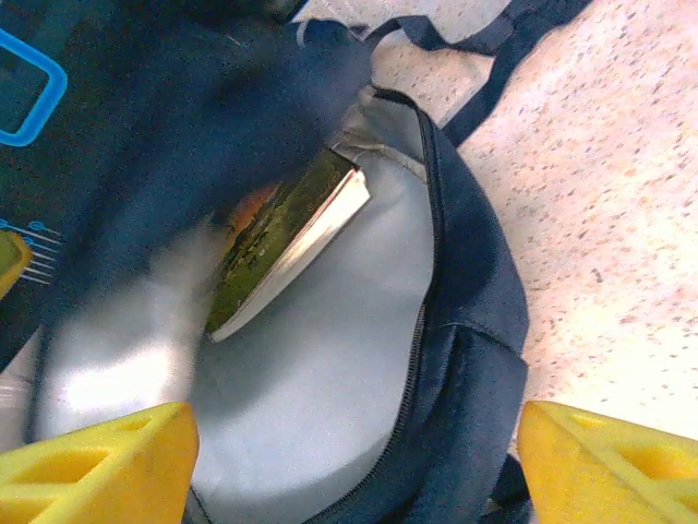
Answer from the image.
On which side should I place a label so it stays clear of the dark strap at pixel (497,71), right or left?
Left

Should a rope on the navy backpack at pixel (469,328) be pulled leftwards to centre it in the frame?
Yes

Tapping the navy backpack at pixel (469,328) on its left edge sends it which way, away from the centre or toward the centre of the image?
Away from the centre

